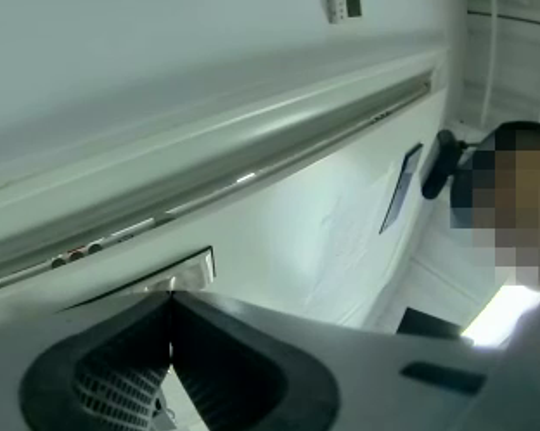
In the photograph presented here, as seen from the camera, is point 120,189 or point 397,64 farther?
point 397,64

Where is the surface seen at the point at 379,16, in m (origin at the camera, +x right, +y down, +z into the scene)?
(0.251, -0.369, 0.454)

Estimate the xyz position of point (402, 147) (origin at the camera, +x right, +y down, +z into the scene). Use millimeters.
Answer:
(336, -153, 664)

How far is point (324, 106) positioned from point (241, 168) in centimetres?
18.1

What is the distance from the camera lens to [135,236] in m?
0.272

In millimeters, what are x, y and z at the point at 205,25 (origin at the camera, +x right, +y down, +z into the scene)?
(-56, -209, 237)

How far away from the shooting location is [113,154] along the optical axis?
226 mm

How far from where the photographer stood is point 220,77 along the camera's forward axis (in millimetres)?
278

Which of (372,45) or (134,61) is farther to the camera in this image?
(372,45)

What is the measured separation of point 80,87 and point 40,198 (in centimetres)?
12.4

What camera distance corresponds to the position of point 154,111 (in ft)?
0.788

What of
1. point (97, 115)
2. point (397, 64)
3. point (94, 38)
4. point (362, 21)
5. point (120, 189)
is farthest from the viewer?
point (397, 64)

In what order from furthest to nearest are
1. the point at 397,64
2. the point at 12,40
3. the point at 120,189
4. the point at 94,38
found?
the point at 397,64 > the point at 120,189 > the point at 94,38 > the point at 12,40

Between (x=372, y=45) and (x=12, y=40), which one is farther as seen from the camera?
(x=372, y=45)

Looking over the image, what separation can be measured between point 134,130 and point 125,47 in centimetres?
8.7

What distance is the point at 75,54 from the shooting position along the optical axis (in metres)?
0.160

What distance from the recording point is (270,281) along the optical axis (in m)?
0.522

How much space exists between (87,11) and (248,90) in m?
0.209

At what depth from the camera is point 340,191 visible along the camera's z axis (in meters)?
0.528

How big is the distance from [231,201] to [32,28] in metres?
0.301

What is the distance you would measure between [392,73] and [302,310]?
1.914ft

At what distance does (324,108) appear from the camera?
0.412 meters

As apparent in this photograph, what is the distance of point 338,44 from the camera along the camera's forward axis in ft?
1.294
